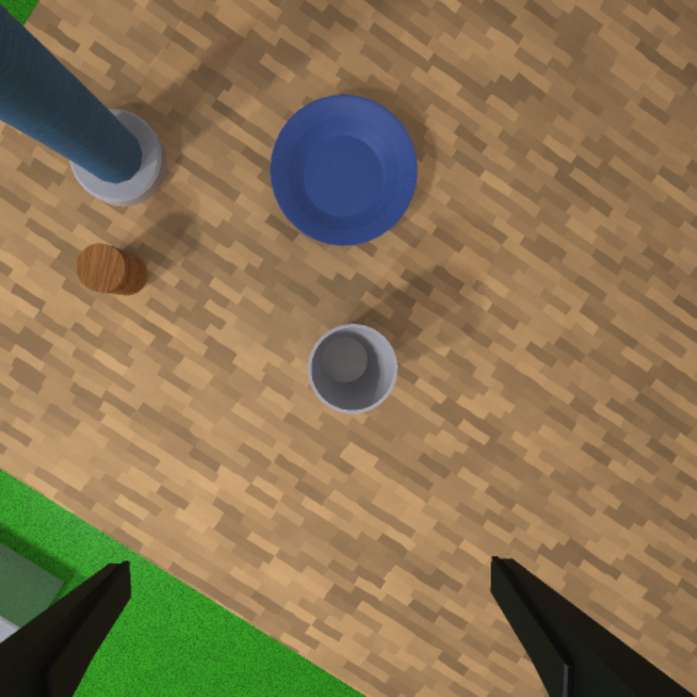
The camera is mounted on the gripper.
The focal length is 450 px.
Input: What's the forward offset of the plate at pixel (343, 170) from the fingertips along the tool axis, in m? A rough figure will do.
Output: 0.36 m.
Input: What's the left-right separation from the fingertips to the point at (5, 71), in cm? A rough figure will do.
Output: Left by 16 cm.
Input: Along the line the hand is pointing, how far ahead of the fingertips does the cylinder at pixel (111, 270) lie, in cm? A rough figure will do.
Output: 30 cm.
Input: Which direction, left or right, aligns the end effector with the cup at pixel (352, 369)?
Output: Right.
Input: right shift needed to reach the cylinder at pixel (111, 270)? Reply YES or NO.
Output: NO.
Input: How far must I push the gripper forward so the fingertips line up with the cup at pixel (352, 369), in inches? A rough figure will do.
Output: 14 in.
